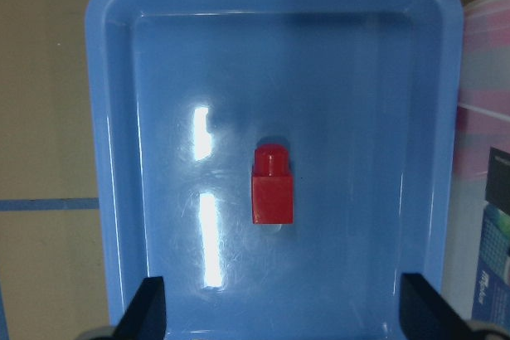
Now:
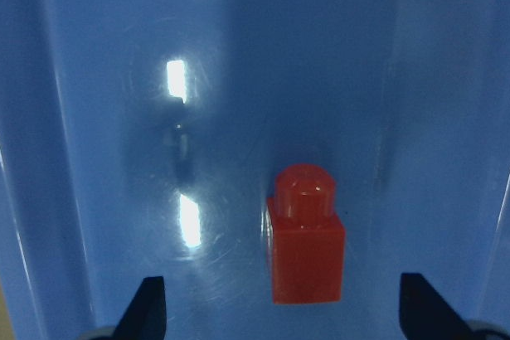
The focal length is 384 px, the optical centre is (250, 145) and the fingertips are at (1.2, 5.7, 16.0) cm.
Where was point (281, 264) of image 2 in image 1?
[257, 198]
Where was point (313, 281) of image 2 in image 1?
[275, 209]
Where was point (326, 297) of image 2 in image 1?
[284, 220]
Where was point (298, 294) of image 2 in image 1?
[267, 217]
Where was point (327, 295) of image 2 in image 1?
[284, 219]
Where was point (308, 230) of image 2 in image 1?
[271, 177]
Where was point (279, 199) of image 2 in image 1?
[256, 162]
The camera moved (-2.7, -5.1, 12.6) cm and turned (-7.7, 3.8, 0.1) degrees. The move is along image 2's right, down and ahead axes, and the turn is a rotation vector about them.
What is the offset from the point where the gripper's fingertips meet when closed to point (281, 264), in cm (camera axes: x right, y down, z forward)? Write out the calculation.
Same point in image 1: (257, 198)
Lens distortion: small
With the camera's turn undone = (257, 198) rotated by (7.7, -3.8, -0.1) degrees = (232, 146)
Parallax in y = 146 - 264 = -118 px
Pixels from centre = 146 - 145 = 1 px
Depth = (focal length * move down - pixels from centre * move ahead) / parallax = (384 * (-5.1) - 1 * 12.6) / (-118) = (-1958.4 - 12.6) / (-118) = -1971 / (-118) = 16.7 cm
Right of the camera = (x - centre x) * depth / focal length = (281 - 250) * 16.7 / 384 = 1.3 cm
Down from the camera = (y - centre y) * depth / focal length = (264 - 145) * 16.7 / 384 = 5.2 cm
From the fingertips = (right, down, depth) - fingertips = (1.3, 5.2, 16.7) - (1.2, 5.7, 16.0) = (0.1, -0.5, 0.7) cm
Between the fingers? maybe
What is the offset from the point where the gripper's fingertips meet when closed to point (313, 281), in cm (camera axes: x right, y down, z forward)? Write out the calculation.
Same point in image 1: (275, 209)
Lens distortion: small
With the camera's turn undone = (275, 209) rotated by (7.7, -3.8, -0.1) degrees = (249, 157)
Parallax in y = 157 - 281 = -124 px
Pixels from centre = 157 - 145 = 12 px
Depth = (focal length * move down - pixels from centre * move ahead) / parallax = (384 * (-5.1) - 12 * 12.6) / (-124) = (-1958.4 - 151.2) / (-124) = -2109.6 / (-124) = 17.0 cm
Right of the camera = (x - centre x) * depth / focal length = (313 - 250) * 17.0 / 384 = 2.8 cm
Down from the camera = (y - centre y) * depth / focal length = (281 - 145) * 17.0 / 384 = 6.0 cm
From the fingertips = (right, down, depth) - fingertips = (2.8, 6.0, 17.0) - (1.2, 5.7, 16.0) = (1.6, 0.3, 1.0) cm
Between the fingers? maybe
